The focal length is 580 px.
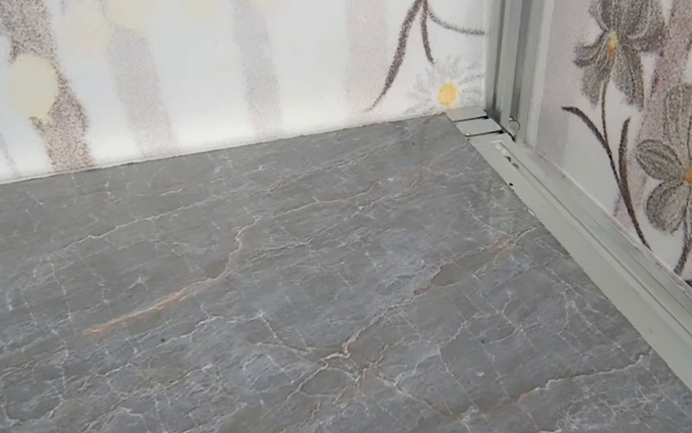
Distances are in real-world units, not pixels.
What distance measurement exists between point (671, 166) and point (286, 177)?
256 mm

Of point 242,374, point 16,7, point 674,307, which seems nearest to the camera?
point 242,374

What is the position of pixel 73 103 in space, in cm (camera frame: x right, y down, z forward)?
(-20.8, -8.1, 45.3)

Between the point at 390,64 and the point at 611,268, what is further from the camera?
the point at 390,64

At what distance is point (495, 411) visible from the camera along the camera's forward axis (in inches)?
9.85

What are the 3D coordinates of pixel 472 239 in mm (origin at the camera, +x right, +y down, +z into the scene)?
(79, 13, 352)

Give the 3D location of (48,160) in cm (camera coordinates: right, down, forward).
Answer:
(-23.4, -4.1, 46.7)

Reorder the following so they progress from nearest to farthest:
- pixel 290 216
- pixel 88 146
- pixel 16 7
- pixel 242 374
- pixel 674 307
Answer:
1. pixel 242 374
2. pixel 674 307
3. pixel 290 216
4. pixel 16 7
5. pixel 88 146

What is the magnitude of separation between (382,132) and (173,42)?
0.573 ft

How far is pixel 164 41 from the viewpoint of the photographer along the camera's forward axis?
44.8cm

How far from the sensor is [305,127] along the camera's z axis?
1.638 ft

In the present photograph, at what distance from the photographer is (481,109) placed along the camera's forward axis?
52.7cm

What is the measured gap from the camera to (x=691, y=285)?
0.348 meters

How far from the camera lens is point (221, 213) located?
1.291 feet

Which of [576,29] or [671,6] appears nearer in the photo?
[671,6]

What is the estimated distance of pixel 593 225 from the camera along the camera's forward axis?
382 millimetres

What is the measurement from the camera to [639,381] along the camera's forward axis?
0.257 metres

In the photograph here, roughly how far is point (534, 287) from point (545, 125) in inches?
8.17

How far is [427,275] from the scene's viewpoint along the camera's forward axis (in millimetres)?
327

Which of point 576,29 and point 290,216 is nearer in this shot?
point 290,216

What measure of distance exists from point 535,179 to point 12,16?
0.392m

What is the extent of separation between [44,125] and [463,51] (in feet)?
1.133

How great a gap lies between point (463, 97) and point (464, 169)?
123 millimetres
